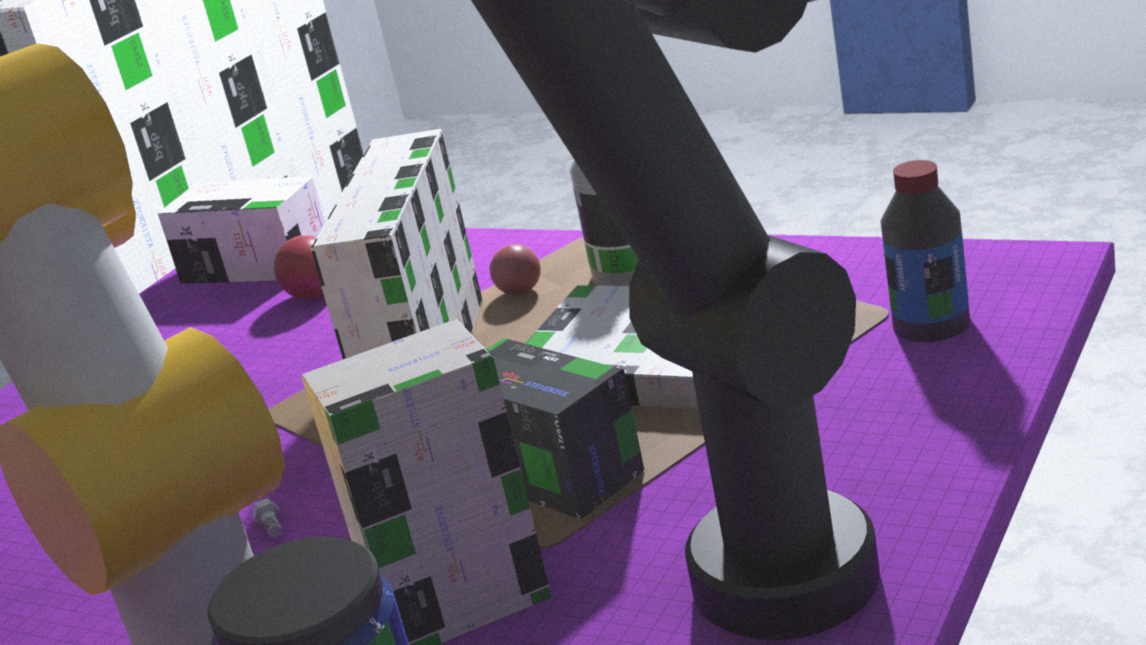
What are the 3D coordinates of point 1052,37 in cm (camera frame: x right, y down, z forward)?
(104.4, -62.1, 346.6)

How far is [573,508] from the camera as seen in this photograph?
1007 millimetres

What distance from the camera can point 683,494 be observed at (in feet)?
3.326

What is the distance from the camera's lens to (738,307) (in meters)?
0.776

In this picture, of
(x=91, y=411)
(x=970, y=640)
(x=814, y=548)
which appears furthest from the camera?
(x=970, y=640)

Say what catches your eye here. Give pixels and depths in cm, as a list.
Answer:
- bolt [268, 516]: 106.5 cm

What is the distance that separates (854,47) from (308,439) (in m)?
2.665

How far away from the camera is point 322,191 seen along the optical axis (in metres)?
2.751

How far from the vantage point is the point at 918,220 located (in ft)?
3.586

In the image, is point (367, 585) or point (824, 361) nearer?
point (367, 585)

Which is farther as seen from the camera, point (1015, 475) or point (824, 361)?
point (1015, 475)

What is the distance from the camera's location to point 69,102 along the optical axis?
79.5 centimetres

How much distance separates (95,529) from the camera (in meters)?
0.767

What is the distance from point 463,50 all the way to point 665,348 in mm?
3419

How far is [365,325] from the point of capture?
111.5 centimetres

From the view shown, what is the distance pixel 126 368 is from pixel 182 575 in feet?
0.369

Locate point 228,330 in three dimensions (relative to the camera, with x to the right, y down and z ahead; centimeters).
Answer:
(-30.0, 0.7, 138.9)

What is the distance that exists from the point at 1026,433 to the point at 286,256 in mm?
669
